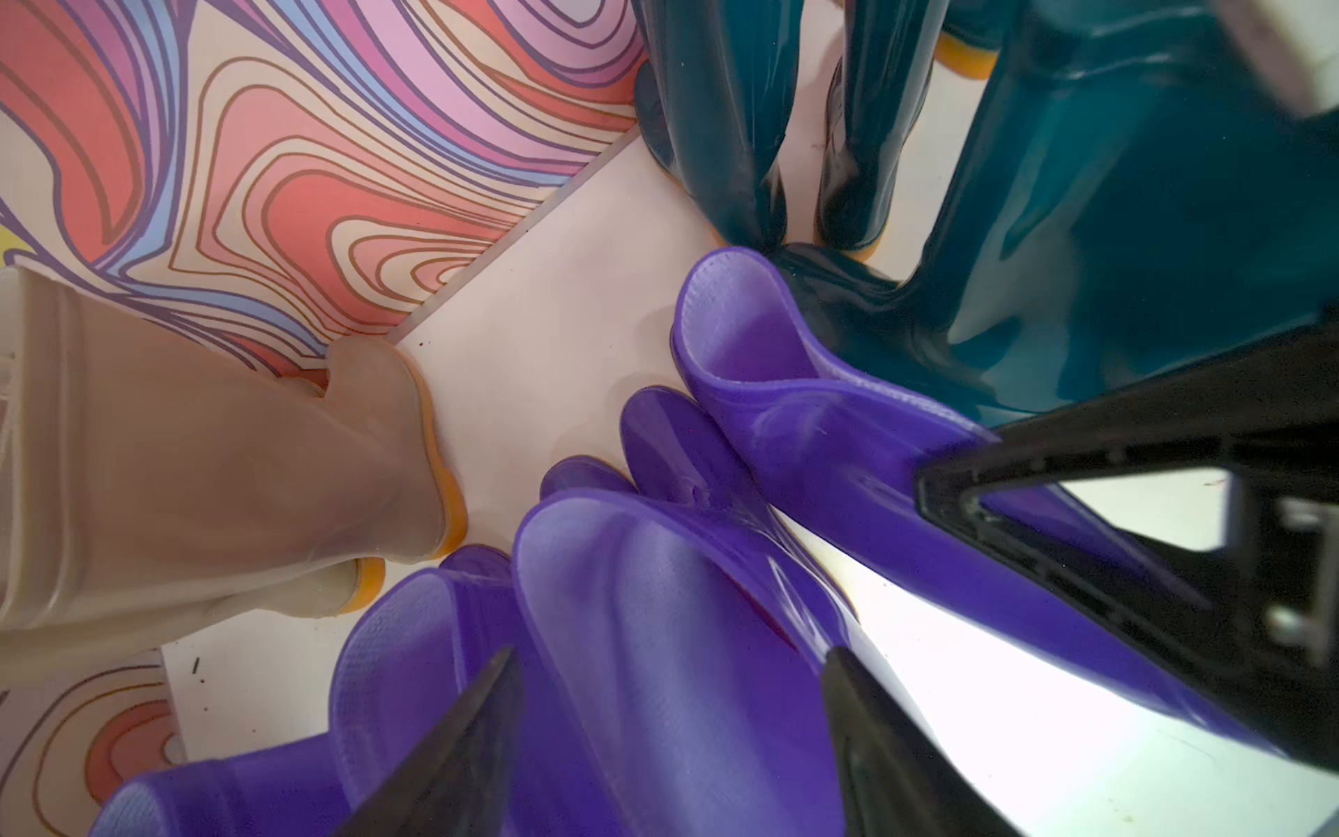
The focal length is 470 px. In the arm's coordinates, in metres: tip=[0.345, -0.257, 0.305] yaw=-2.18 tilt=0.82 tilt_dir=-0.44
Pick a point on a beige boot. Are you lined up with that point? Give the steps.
Beige boot: at (192, 483)
Where the gripper would land, going straight down: (742, 611)
Error right in the picture ≈ -0.259 m
Error up in the picture ≈ 0.064 m
Picture right, in the arm's axes = (cos(yaw), sin(yaw)) = (cos(-2.18), sin(-2.18)) = (-0.572, -0.820)
Picture up, in the arm's axes = (-sin(yaw), cos(yaw)) = (0.820, -0.572)
Move = error right · picture right + error up · picture up = -0.259 · (-0.572, -0.820) + 0.064 · (0.820, -0.572) = (0.201, 0.176) m
New position = tip + move = (0.345, -0.257) + (0.201, 0.176) = (0.546, -0.081) m
Length of the move = √(0.201² + 0.176²) = 0.267 m
Lined up (within 0.02 m)? 0.267 ≥ 0.02, so no
